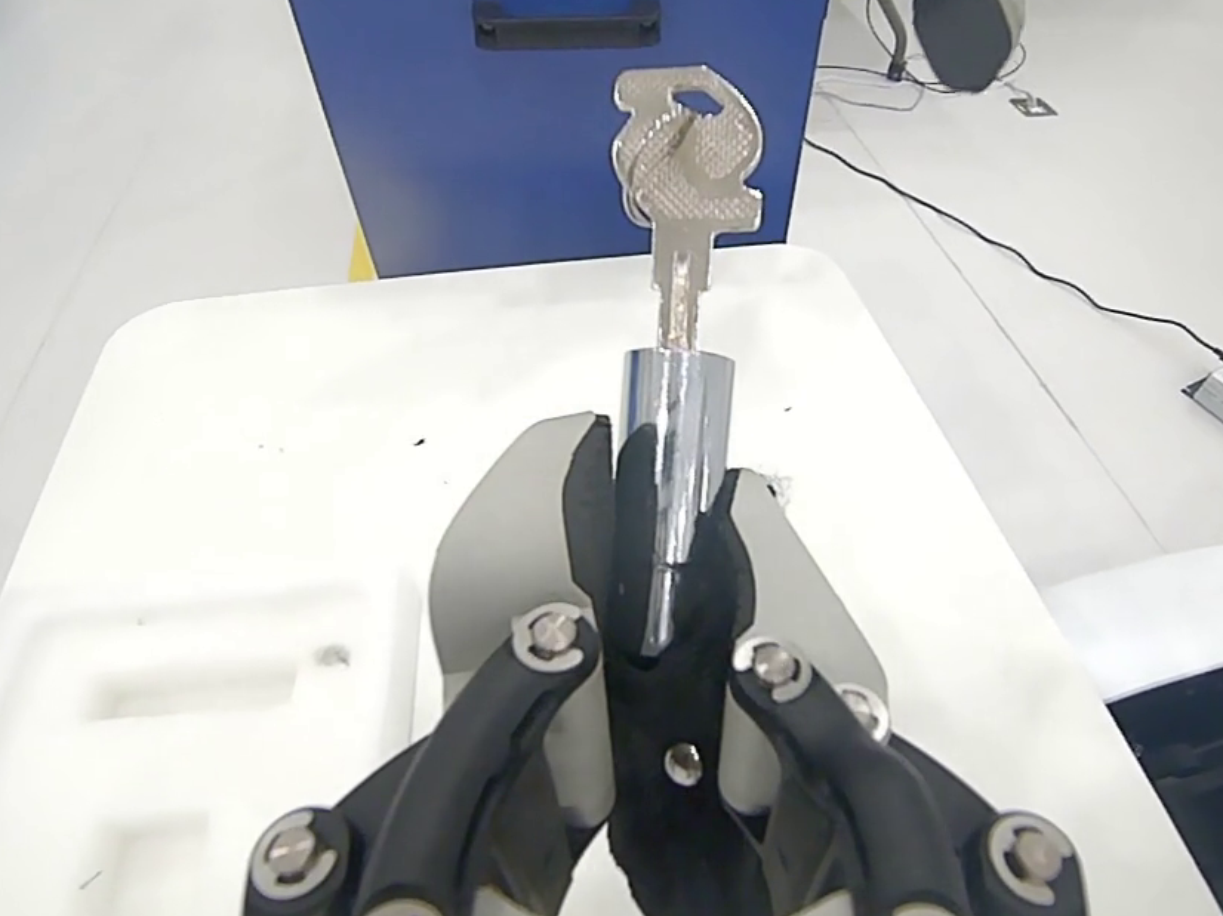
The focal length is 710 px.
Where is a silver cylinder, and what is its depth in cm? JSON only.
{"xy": [675, 391], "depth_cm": 11.8}
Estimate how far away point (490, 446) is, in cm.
47.9
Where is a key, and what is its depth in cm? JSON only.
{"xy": [683, 163], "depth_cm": 12.5}
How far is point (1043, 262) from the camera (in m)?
1.712
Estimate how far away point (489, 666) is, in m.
0.083
